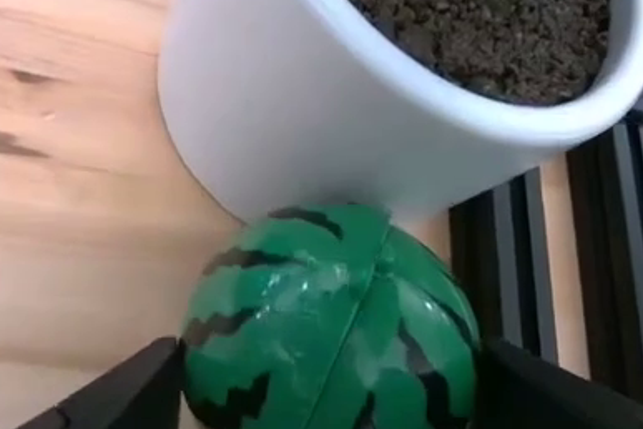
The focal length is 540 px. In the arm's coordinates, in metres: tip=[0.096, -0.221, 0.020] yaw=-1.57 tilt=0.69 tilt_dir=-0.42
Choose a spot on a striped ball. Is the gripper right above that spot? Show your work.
Striped ball: at (328, 361)
Spot straight below the gripper: (342, 361)
Gap right in the picture ≈ -0.010 m
Gap up in the picture ≈ -0.001 m
Picture right, in the arm's axes = (cos(yaw), sin(yaw)) = (cos(-1.57), sin(-1.57)) = (0.001, -1.000)
Picture up, in the arm's axes = (-sin(yaw), cos(yaw)) = (1.000, 0.001)
Move = gap right · picture right + gap up · picture up = -0.010 · (0.001, -1.000) + (-0.001) · (1.000, 0.001) = (-0.001, 0.010) m
New position = tip + move = (0.096, -0.221) + (-0.001, 0.010) = (0.095, -0.211) m
Length of the move = √((-0.001)² + 0.010²) = 0.010 m
Lined up (within 0.02 m)? 0.010 < 0.02, so yes
